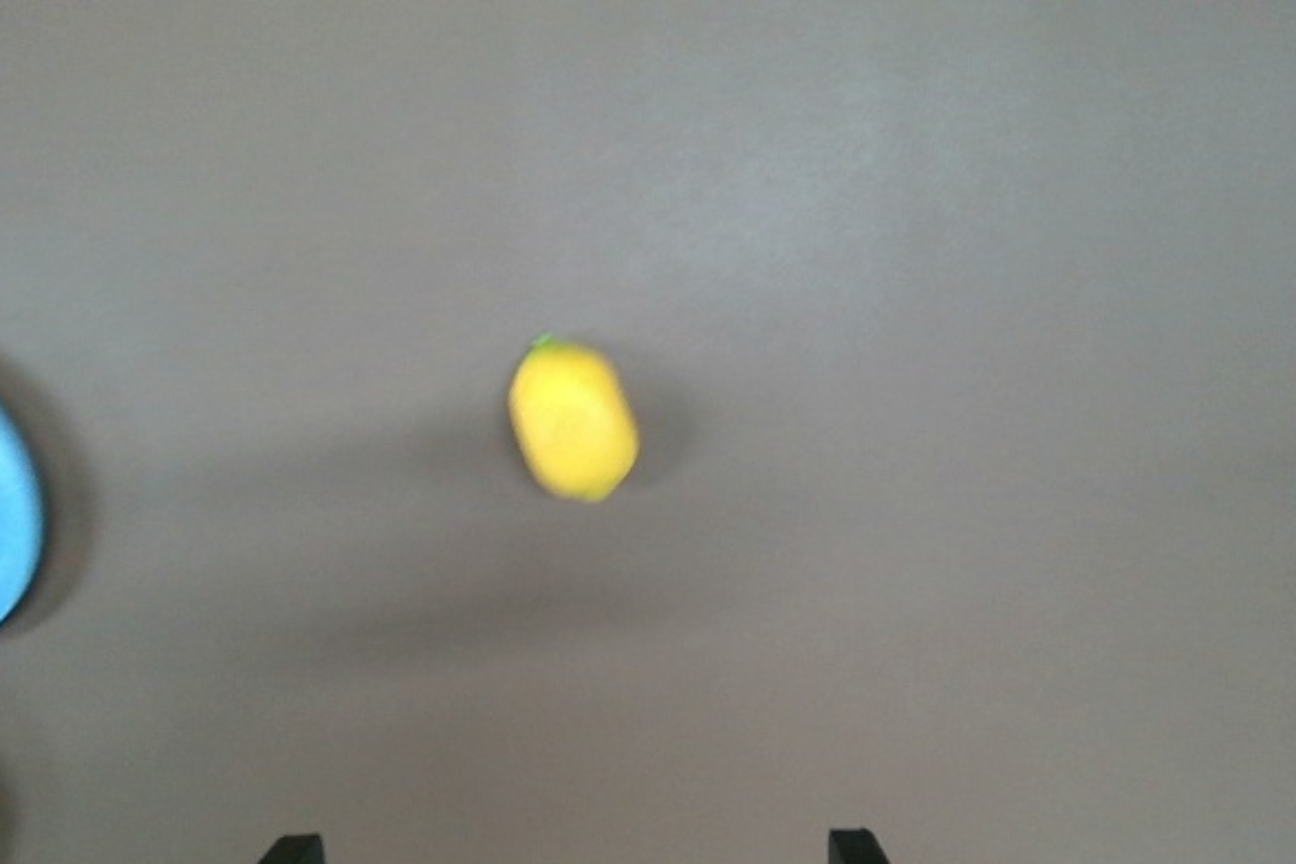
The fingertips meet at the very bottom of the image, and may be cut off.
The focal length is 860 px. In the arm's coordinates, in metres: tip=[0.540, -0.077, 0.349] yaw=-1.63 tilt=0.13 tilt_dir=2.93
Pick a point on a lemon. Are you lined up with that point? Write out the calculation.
Lemon: pixel (569, 408)
Spot straight below the gripper: (622, 489)
Gap right in the picture ≈ -0.026 m
Gap up in the picture ≈ 0.054 m
Picture right, in the arm's axes = (cos(yaw), sin(yaw)) = (cos(-1.63), sin(-1.63)) = (-0.059, -0.998)
Picture up, in the arm's axes = (-sin(yaw), cos(yaw)) = (0.998, -0.059)
Move = gap right × picture right + gap up × picture up = -0.026 × (-0.059, -0.998) + 0.054 × (0.998, -0.059) = (0.055, 0.023) m
Target = tip + move = (0.540, -0.077) + (0.055, 0.023) = (0.595, -0.054) m
Distance to move = √(0.055² + 0.023²) = 0.060 m
Lined up (within 0.02 m)? 0.060 ≥ 0.02, so no
